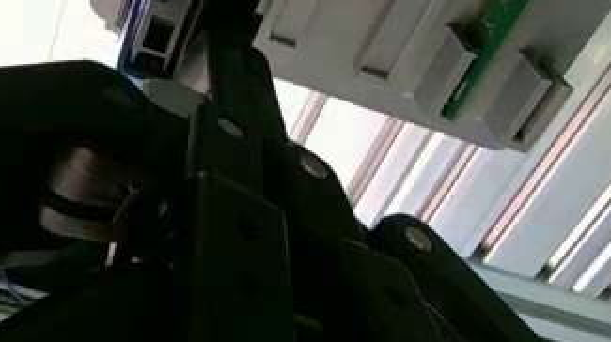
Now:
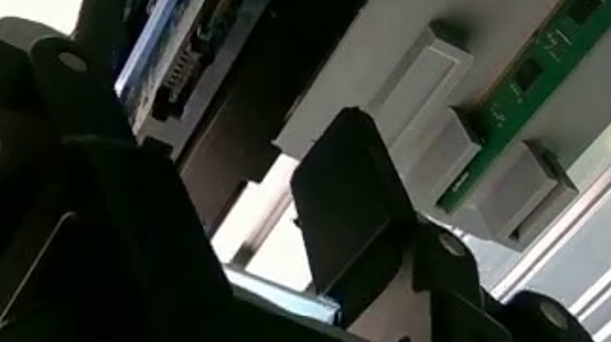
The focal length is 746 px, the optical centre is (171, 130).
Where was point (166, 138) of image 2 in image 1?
[168, 15]
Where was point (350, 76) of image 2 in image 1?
[349, 4]
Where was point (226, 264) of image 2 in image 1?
hidden
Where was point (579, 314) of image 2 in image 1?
[598, 217]
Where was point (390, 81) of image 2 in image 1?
[386, 5]
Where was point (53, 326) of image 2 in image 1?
on the gripper
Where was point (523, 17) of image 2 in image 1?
out of view
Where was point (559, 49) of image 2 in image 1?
out of view
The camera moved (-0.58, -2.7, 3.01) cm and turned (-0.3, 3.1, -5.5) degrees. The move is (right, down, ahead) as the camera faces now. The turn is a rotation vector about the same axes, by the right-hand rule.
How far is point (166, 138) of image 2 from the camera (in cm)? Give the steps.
Same point in image 1: (168, 15)
Lens distortion: small
Without the rotation = (168, 15) rotated by (0.3, -3.1, 5.5) degrees = (139, 9)
Disparity in y = 9 - 138 = -129 px
Pixels from centre = 9 - 130 = -121 px
Depth = (focal length * move down - pixels from centre * move ahead) / disparity = (746 * (-2.7) - (-121) * 3.01) / (-129) = (-2014.2 - (-364.21)) / (-129) = -1649.99 / (-129) = 12.8 cm
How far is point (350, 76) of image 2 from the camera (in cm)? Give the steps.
Same point in image 1: (349, 4)
Lens distortion: small
Without the rotation = (349, 4) rotated by (0.3, -3.1, 5.5) degrees = (318, 17)
Disparity in y = 17 - 76 = -59 px
Pixels from centre = 17 - 130 = -113 px
Depth = (focal length * move down - pixels from centre * move ahead) / disparity = (746 * (-2.7) - (-113) * 3.01) / (-59) = (-2014.2 - (-340.13)) / (-59) = -1674.07 / (-59) = 28.4 cm
